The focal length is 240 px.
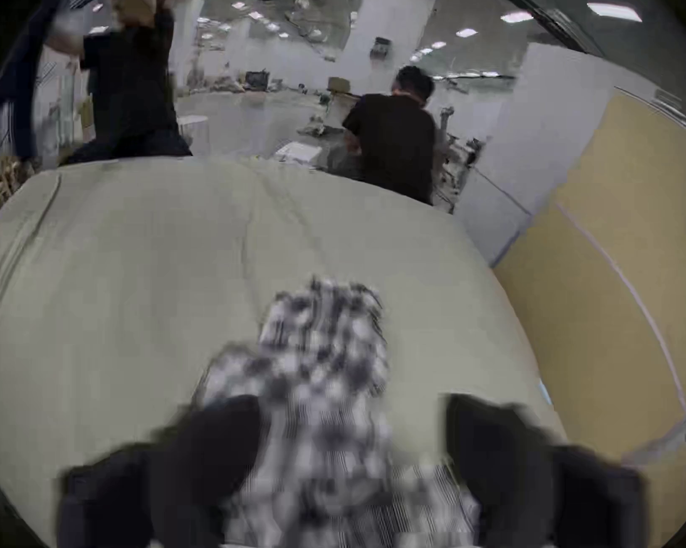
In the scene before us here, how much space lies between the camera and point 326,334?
0.920ft

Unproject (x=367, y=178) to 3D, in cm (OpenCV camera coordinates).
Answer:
(10.8, -43.5, 101.9)

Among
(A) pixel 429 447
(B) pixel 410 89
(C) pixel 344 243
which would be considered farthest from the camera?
(B) pixel 410 89

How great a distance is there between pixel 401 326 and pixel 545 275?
75.4cm

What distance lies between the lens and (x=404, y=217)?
65.0cm

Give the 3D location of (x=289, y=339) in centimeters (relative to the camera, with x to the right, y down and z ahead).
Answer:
(-6.5, 7.8, 27.2)

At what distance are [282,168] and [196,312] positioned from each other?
1.750 ft

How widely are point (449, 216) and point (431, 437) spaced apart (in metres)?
0.750

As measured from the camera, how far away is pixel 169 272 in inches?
12.04

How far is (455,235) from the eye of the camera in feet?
2.268

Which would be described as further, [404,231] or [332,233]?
[404,231]

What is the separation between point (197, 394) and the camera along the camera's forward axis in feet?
0.673

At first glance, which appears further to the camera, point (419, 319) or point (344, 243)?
point (344, 243)

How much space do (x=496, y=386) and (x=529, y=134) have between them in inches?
61.79

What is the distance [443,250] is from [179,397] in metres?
0.621

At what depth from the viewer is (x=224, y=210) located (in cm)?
44.8

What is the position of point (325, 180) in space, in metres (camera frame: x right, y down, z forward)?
(-0.052, -0.278, 0.674)

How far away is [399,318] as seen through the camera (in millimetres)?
370

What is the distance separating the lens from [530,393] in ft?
1.067

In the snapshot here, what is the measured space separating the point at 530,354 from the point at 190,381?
0.632m

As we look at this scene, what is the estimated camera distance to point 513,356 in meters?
0.385

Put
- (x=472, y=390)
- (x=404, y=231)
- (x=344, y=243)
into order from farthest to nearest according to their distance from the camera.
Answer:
1. (x=404, y=231)
2. (x=344, y=243)
3. (x=472, y=390)

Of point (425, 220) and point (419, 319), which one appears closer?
point (419, 319)
